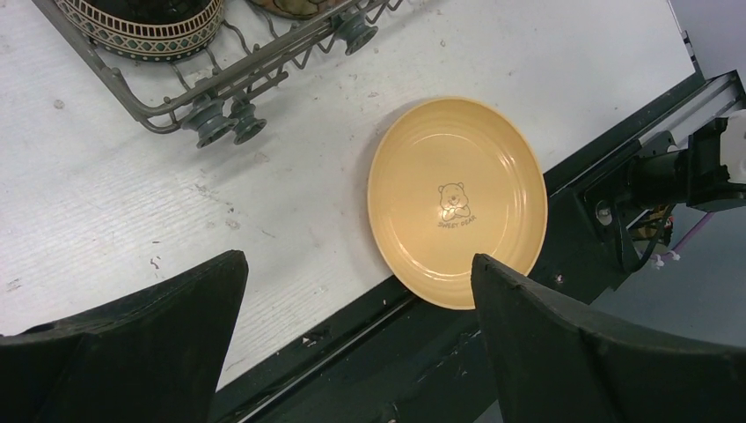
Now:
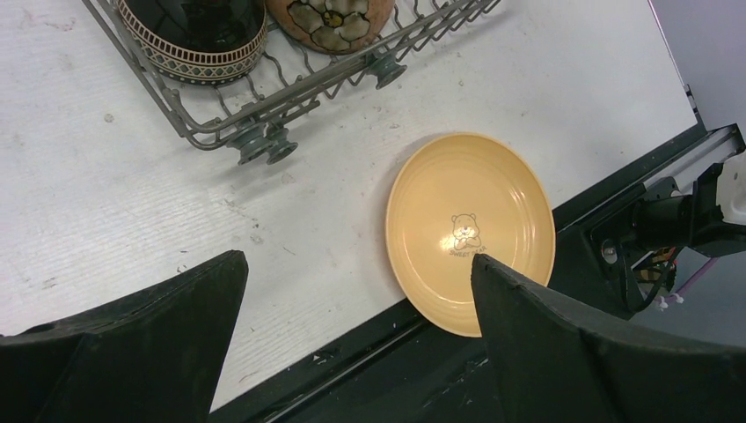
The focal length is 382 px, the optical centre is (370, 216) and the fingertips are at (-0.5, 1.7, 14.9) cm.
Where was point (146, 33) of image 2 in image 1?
[83, 6]
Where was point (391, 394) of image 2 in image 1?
[385, 371]
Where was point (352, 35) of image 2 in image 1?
out of view
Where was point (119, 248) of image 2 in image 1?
[85, 244]
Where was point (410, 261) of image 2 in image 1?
[396, 237]
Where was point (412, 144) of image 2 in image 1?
[392, 113]
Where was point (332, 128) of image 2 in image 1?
[306, 100]
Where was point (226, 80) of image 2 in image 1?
[182, 55]
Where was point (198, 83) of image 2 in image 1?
[151, 59]
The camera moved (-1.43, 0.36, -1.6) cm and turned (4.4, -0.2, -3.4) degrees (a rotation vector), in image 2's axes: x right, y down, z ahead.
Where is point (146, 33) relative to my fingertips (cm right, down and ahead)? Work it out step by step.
In image 1: (83, 6)
Lens distortion: small
With the camera's turn undone = (83, 6) rotated by (-4.4, 0.2, 3.4) degrees = (108, 28)
Parallax in x = 108 − 146 = -38 px
Pixels from centre = 108 − 370 = -262 px
Depth = (focal length × move right − pixels from centre × move ahead) ÷ parallax = (382 × (-1.43) − (-262) × (-1.6)) ÷ (-38) = (-546.26 − 419.2) ÷ (-38) = -965.46 ÷ (-38) = 25.4 cm
Right of the camera ≈ -15.1 cm
Down from the camera ≈ -12.3 cm
From the fingertips = (right, down, depth) − fingertips = (-15.1, -12.3, 25.4) − (-0.5, 1.7, 14.9) = (-14.6, -14.0, 10.5) cm
Is that point where the fingertips would close? no
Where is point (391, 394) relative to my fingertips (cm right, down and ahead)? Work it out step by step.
In image 1: (385, 371)
Lens distortion: small
With the camera's turn undone = (385, 371) rotated by (-4.4, 0.2, 3.4) degrees = (376, 407)
Parallax in x = 376 − 391 = -15 px
Pixels from centre = 376 − 370 = 6 px
Depth = (focal length × move right − pixels from centre × move ahead) ÷ parallax = (382 × (-1.43) − 6 × (-1.6)) ÷ (-15) = (-546.26 − (-9.6)) ÷ (-15) = -536.66 ÷ (-15) = 35.8 cm
Right of the camera = (x − centre x) × depth ÷ focal length = (391 − 370) × 35.8 ÷ 382 = 2.0 cm
Down from the camera = (y − centre y) × depth ÷ focal length = (394 − 216) × 35.8 ÷ 382 = 16.7 cm
From the fingertips = (right, down, depth) − fingertips = (2.0, 16.7, 35.8) − (-0.5, 1.7, 14.9) = (2.5, 15.0, 20.9) cm
Is that point where the fingertips would close? no
